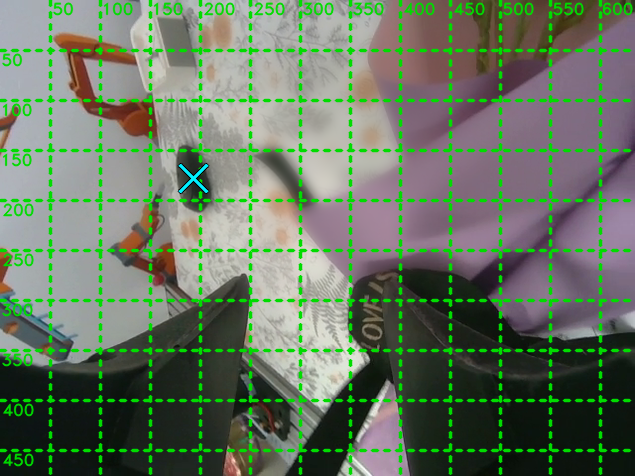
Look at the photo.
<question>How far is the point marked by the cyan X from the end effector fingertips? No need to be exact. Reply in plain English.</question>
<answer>It's 435 millimeters.</answer>
